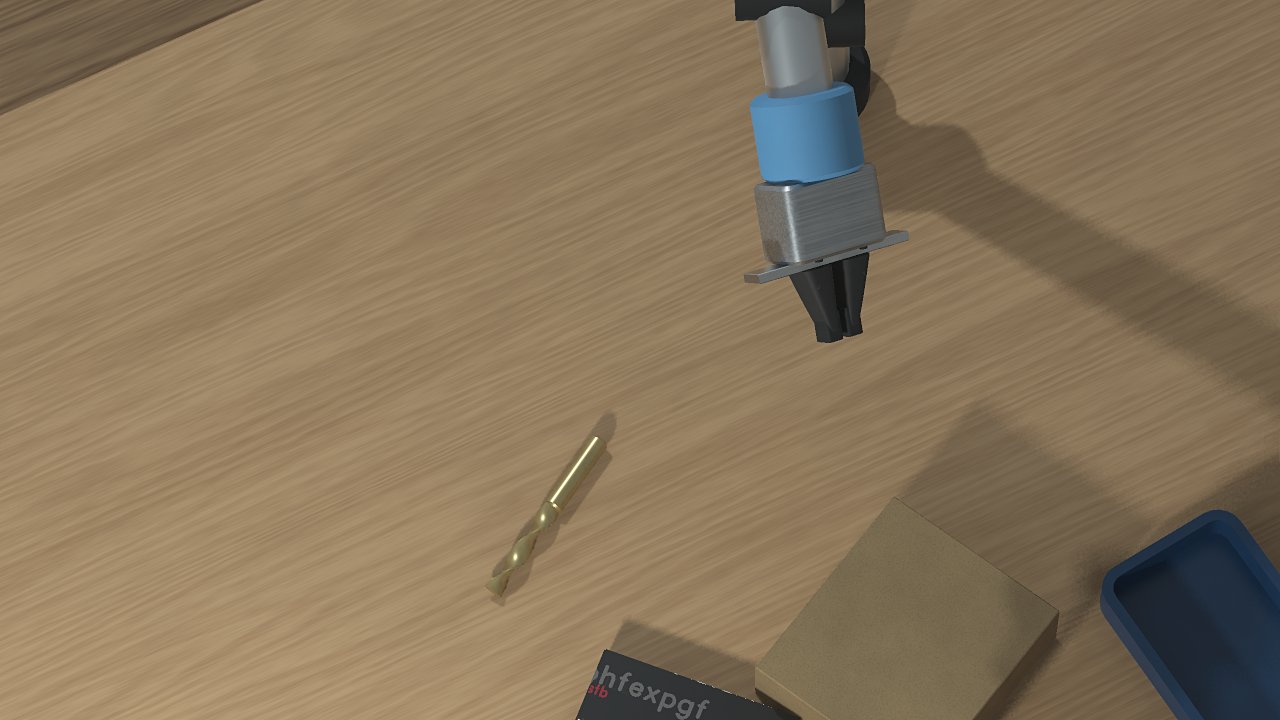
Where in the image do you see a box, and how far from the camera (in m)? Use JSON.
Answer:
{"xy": [907, 632], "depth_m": 3.093}

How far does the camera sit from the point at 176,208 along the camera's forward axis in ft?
10.76

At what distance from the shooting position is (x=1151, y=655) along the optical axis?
310.4 cm

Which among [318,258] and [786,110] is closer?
[786,110]

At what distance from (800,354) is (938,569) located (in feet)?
0.64

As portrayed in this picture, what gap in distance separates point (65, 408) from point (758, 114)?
0.56 meters

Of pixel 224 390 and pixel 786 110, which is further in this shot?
pixel 224 390

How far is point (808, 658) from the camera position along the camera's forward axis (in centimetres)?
308.7

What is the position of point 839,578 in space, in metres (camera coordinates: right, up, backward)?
(0.125, -0.137, -3.109)

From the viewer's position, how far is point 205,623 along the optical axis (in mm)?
3157

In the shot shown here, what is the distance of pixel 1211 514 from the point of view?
3142 millimetres

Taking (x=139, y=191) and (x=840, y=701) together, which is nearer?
(x=840, y=701)

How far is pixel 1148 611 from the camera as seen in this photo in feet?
10.30

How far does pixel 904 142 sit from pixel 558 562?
373 millimetres

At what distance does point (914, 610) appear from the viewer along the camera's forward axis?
10.165 feet

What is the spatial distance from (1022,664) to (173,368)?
1.926ft

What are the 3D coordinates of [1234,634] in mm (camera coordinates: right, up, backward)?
(374, -173, -3132)

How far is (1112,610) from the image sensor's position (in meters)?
3.12
